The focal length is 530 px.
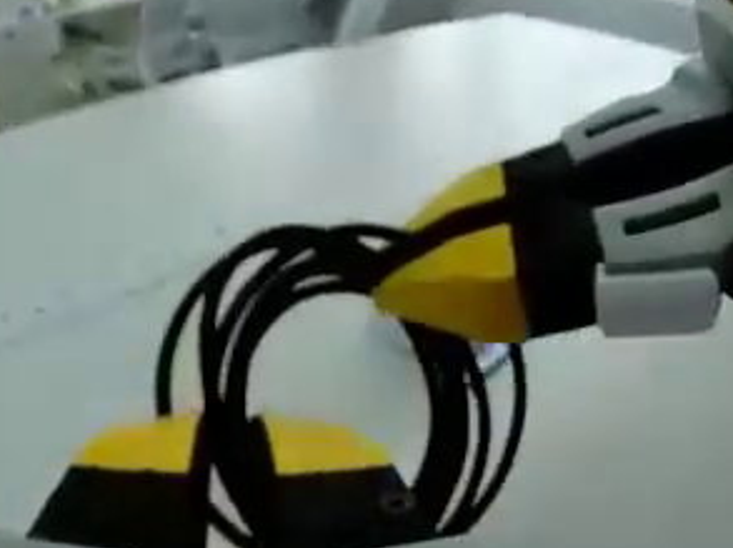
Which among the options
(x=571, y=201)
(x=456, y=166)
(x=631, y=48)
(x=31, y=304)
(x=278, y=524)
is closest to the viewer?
(x=278, y=524)

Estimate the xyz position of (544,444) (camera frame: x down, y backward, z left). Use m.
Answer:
(0.113, -0.328, -0.122)

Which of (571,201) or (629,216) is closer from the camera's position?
(629,216)

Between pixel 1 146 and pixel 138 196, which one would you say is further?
pixel 1 146

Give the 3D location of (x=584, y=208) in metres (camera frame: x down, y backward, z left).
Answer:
(-0.015, -0.132, -0.059)

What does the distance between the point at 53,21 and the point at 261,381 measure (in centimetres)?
300.0

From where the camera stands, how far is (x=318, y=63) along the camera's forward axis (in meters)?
1.105

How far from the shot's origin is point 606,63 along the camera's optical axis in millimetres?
1213

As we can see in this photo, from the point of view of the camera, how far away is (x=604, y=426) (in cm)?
33.6

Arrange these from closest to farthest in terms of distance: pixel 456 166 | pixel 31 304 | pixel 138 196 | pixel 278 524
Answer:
pixel 278 524, pixel 31 304, pixel 138 196, pixel 456 166

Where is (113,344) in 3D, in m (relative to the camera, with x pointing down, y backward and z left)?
(0.059, -0.377, 0.192)

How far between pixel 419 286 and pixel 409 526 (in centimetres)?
7.6

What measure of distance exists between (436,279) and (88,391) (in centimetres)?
29.9

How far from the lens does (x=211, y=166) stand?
64.9 cm

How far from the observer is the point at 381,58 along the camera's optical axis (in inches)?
45.52

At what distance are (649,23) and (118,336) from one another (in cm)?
228.8

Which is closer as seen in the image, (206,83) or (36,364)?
(36,364)

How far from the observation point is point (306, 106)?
852mm

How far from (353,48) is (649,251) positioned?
4.148 feet

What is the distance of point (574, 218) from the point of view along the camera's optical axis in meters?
0.131

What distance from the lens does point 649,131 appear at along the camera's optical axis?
138 mm

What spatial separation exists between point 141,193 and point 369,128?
349 mm

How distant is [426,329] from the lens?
0.547 ft
